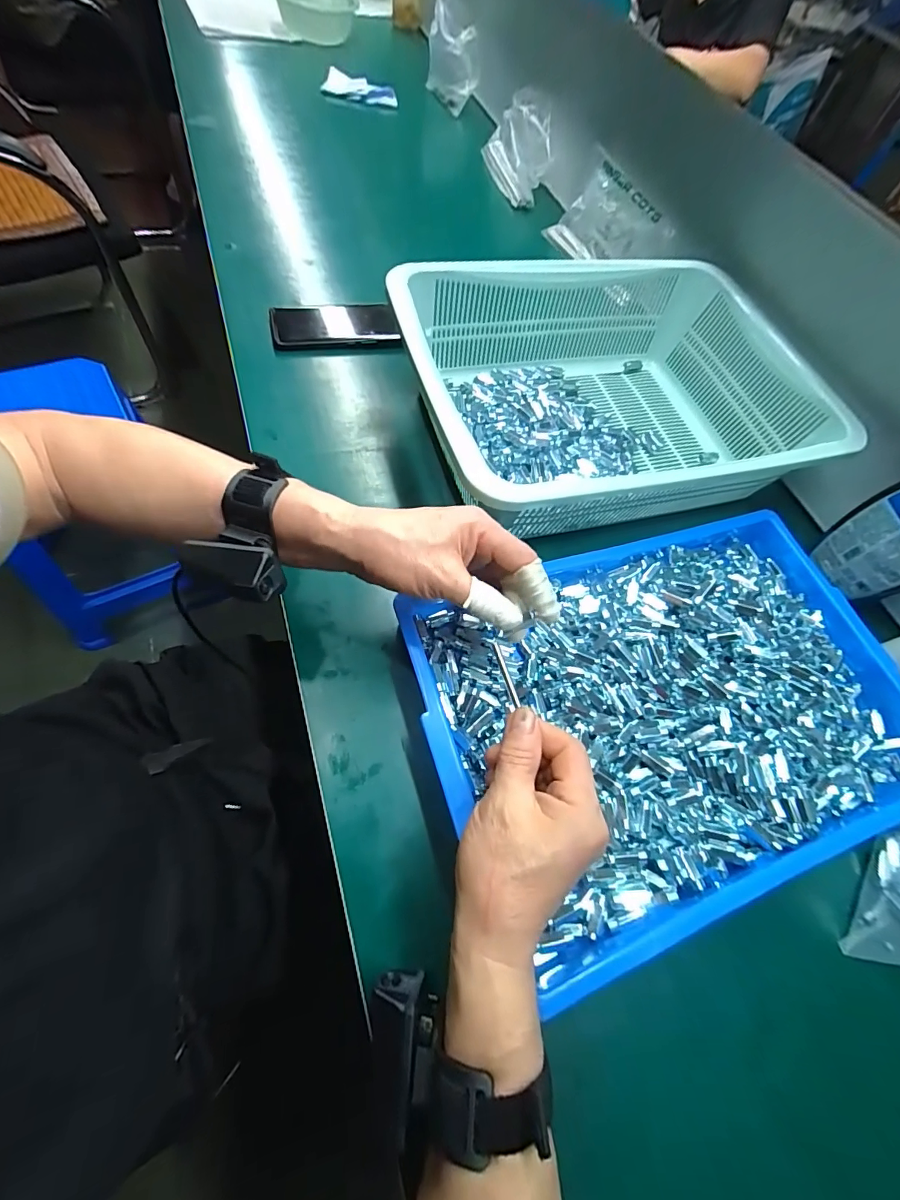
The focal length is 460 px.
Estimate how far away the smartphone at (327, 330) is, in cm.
58.3
